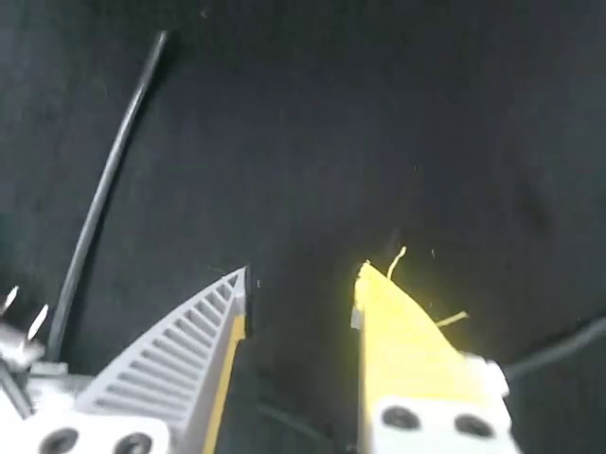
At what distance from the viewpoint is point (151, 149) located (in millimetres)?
177

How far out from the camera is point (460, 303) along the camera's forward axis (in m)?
0.184

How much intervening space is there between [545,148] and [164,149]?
173 millimetres

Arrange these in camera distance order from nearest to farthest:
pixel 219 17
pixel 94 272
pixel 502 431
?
1. pixel 502 431
2. pixel 94 272
3. pixel 219 17

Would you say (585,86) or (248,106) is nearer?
(248,106)

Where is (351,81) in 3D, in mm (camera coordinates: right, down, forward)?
(27, -63, 194)

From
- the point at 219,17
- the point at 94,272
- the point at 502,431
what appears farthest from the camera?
the point at 219,17

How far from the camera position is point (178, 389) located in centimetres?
8.3

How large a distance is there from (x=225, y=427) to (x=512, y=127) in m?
0.179

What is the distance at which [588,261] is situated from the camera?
0.645 feet

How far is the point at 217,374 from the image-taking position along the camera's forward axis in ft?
0.312

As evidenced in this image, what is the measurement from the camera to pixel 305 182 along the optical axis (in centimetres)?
18.3

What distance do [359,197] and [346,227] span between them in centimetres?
1.5

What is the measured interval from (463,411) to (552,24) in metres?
0.214

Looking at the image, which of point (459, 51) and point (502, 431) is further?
point (459, 51)

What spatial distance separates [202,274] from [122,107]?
3.03 inches

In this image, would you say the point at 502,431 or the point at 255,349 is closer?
the point at 502,431

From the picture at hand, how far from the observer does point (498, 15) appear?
209 millimetres

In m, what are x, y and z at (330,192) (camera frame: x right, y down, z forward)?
(0.017, -0.012, 0.184)

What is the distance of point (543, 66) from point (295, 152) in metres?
0.130

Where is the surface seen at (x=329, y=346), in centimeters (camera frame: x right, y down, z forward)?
(1.5, 5.0, 17.2)

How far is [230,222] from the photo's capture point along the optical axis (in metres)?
0.176

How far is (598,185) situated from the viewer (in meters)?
0.203
